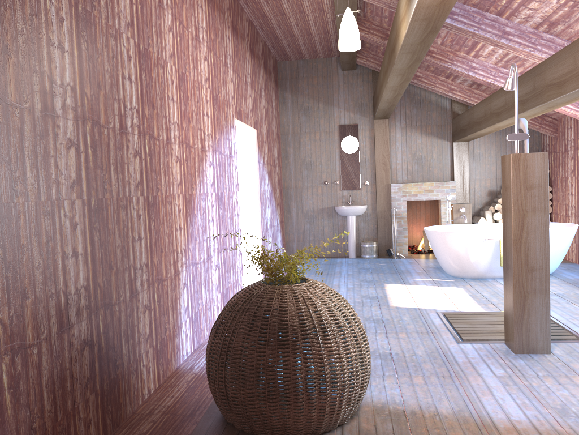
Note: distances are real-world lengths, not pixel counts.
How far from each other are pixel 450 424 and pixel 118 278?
2009 mm

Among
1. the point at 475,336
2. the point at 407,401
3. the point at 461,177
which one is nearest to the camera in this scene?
the point at 407,401

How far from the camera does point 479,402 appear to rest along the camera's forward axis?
9.62ft

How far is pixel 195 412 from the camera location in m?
2.97

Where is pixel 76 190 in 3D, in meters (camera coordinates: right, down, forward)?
(-1.06, -0.13, 2.49)

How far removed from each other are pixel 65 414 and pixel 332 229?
7.23 meters

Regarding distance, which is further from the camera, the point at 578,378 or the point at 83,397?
the point at 578,378

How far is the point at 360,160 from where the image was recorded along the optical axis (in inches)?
360

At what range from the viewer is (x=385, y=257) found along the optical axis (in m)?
8.93

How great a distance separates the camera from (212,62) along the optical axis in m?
5.00

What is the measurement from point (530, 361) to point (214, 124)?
3.44m

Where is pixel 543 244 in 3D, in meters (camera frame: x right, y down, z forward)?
(1.85, 0.20, 3.65)

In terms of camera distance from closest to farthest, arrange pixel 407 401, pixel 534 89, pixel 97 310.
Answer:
pixel 97 310 → pixel 407 401 → pixel 534 89

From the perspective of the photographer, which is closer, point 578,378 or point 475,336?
point 578,378

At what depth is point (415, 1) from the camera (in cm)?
326

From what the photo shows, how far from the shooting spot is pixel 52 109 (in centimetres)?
232

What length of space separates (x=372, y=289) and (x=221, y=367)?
3.83 metres

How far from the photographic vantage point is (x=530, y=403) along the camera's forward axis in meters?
2.90

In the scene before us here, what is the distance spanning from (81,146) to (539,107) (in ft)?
14.1

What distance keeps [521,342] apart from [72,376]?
3.05 m

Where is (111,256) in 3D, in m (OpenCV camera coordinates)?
(-1.00, 0.22, 2.82)

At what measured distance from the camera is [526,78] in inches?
202

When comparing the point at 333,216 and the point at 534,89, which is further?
the point at 333,216
